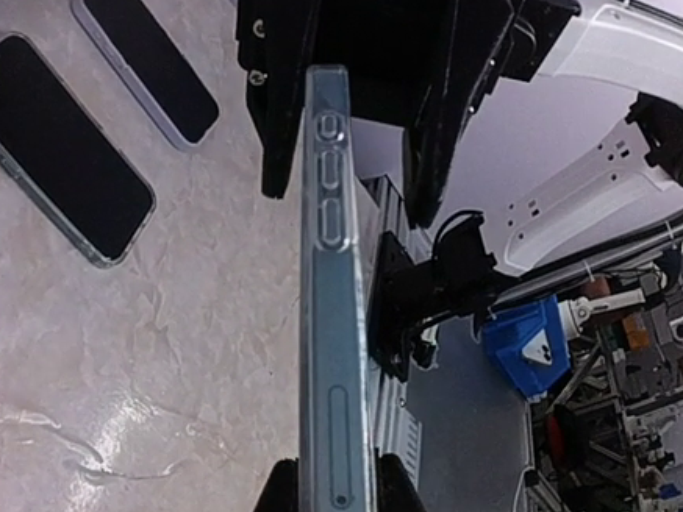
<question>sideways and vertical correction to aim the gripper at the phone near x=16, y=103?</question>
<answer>180 millimetres left and 17 millimetres up</answer>
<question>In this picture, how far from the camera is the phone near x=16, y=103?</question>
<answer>approx. 280 millimetres</answer>
